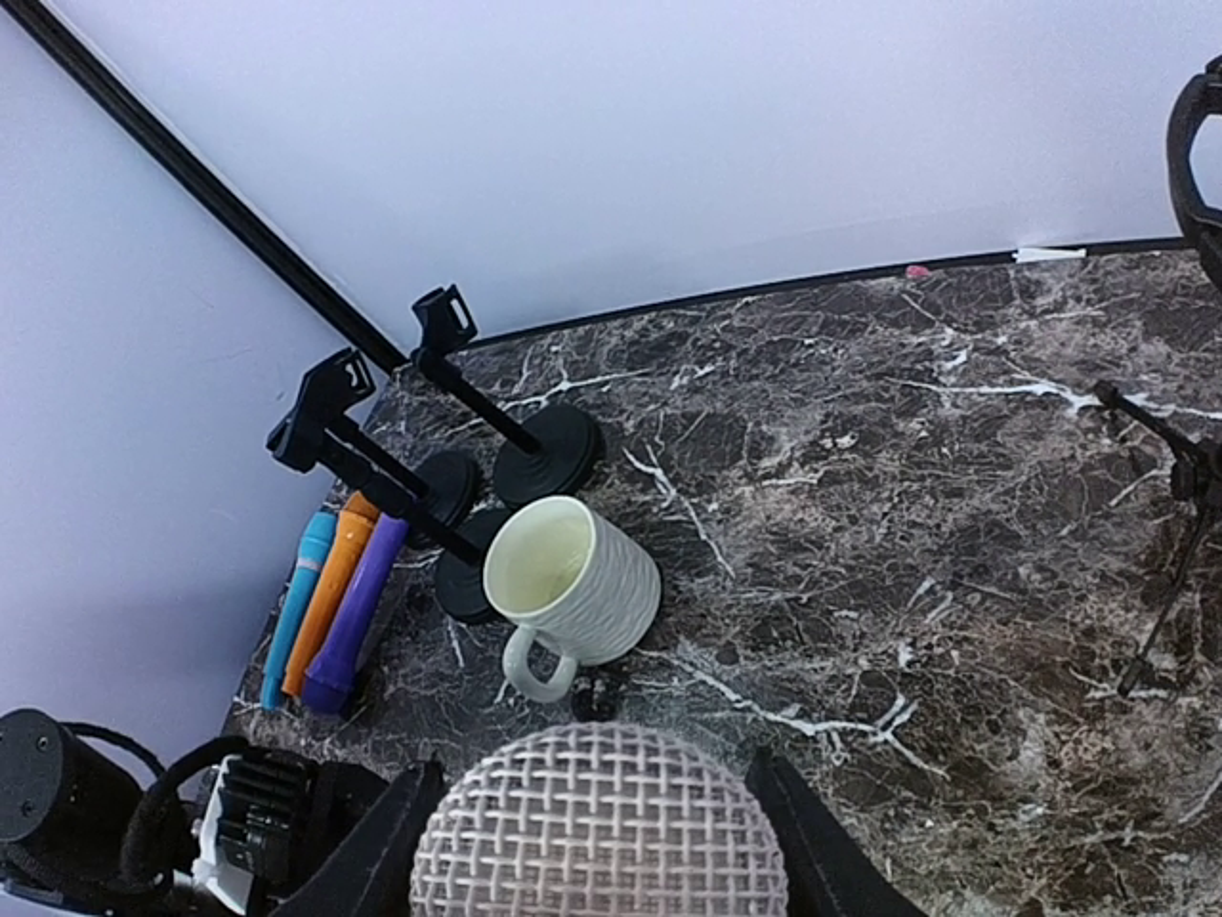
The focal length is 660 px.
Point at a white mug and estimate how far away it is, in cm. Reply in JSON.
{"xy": [541, 572], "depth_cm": 46.0}
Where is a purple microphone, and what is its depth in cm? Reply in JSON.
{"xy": [329, 686], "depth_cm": 54.6}
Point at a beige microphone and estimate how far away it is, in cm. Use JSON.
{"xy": [587, 820], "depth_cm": 6.0}
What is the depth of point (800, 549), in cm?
41.7
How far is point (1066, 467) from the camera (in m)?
0.337
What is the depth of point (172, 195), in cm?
68.1
